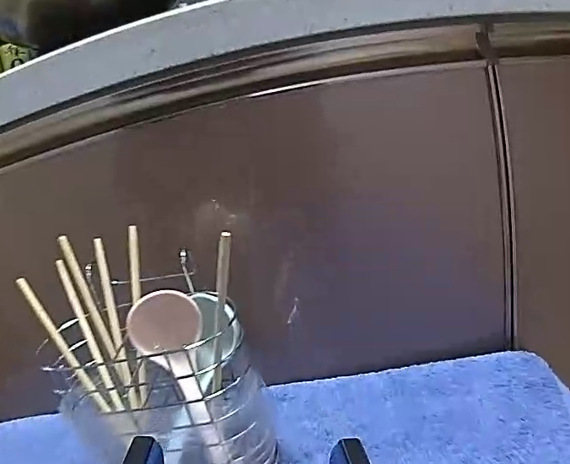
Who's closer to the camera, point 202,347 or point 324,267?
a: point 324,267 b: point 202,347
b
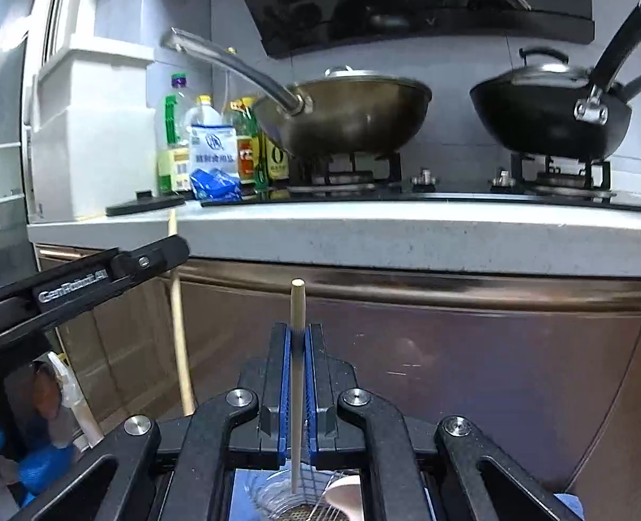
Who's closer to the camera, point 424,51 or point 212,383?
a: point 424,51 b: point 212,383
b
